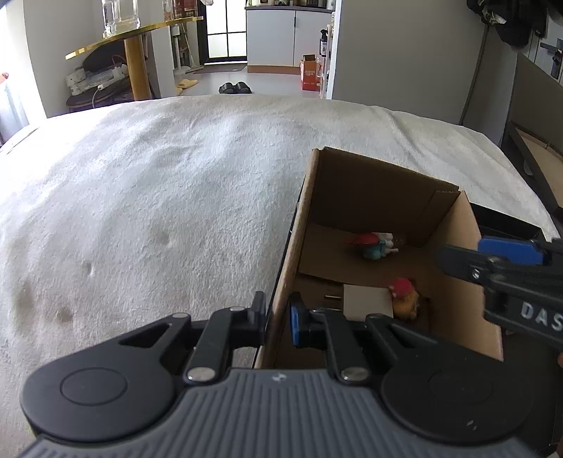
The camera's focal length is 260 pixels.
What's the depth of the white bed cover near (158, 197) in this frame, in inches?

12.7 in

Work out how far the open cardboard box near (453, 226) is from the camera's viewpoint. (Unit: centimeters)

20.4 cm

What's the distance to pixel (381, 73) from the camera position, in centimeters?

121.0 cm

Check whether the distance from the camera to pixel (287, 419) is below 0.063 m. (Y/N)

Y

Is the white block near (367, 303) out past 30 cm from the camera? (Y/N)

N

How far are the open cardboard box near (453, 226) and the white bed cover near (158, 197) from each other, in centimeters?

34.9 cm

